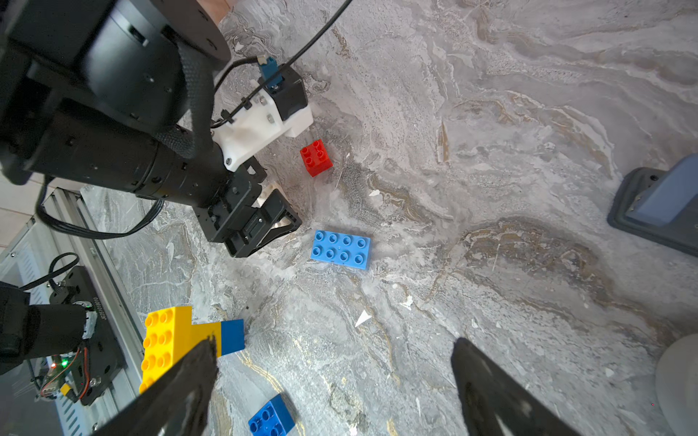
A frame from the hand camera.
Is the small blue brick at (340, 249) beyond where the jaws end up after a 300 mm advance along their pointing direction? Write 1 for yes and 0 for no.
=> 0
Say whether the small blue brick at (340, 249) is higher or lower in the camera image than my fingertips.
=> higher
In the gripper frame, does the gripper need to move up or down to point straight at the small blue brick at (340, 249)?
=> down
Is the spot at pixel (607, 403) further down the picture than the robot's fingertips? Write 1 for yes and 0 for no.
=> 1
